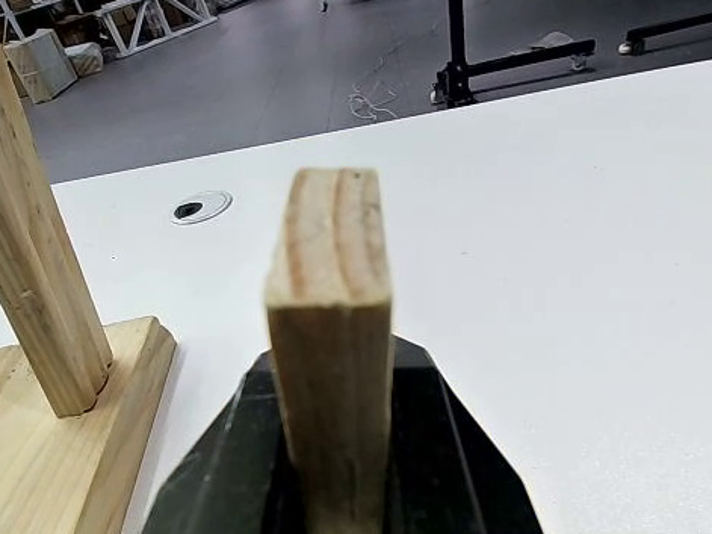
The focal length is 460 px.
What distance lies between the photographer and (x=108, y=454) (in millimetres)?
192

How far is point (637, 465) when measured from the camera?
0.568 ft

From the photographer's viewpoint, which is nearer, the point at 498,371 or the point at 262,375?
the point at 262,375

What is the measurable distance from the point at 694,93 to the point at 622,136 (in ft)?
0.322

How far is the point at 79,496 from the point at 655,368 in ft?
0.827

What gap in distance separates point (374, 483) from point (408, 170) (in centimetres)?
36.2

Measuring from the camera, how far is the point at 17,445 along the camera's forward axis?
7.89 inches

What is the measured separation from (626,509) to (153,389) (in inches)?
8.80

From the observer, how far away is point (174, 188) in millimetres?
476

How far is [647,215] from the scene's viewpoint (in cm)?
29.4

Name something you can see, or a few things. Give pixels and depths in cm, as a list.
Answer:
- short crossbar (331,330): 5.4 cm

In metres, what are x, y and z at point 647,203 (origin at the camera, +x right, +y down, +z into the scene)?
(0.182, -0.038, 0.304)

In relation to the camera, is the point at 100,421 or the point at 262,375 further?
the point at 100,421

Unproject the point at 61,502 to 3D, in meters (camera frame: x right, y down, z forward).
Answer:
(-0.120, 0.095, 0.171)

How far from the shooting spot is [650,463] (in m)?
0.173

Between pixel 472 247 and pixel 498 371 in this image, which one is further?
pixel 472 247

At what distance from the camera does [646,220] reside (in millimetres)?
290

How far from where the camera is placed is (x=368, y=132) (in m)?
0.486
